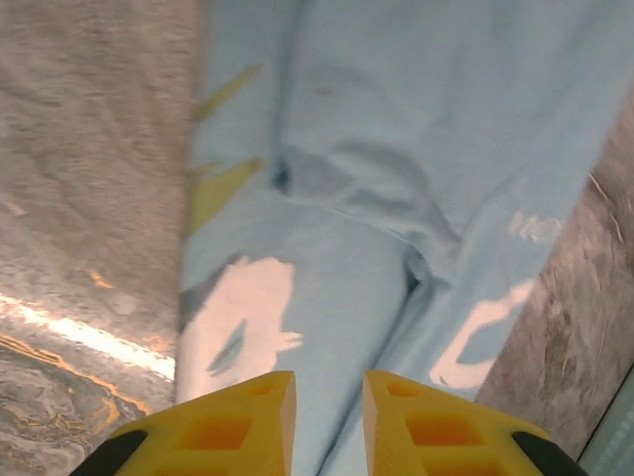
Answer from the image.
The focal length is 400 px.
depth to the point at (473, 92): 182 millimeters.
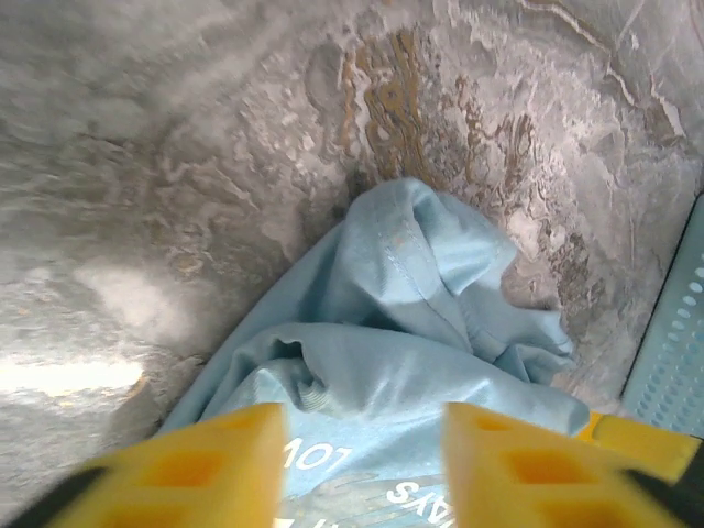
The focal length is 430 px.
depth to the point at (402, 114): 123 millimeters.
